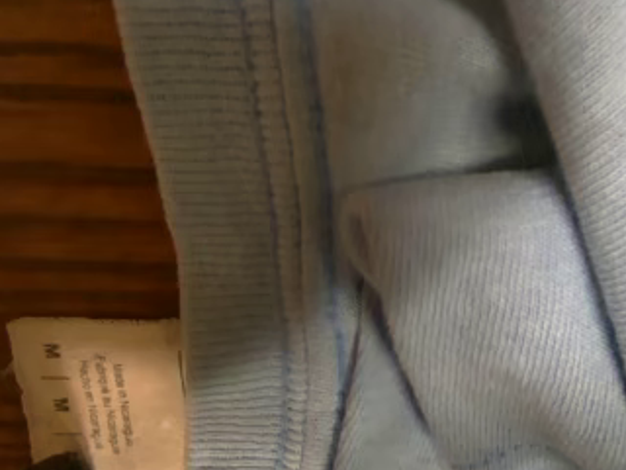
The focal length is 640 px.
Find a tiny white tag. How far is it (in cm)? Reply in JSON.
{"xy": [96, 369], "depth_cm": 9.0}
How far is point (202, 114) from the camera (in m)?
0.078
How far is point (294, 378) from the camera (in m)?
0.088
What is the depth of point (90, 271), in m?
0.085
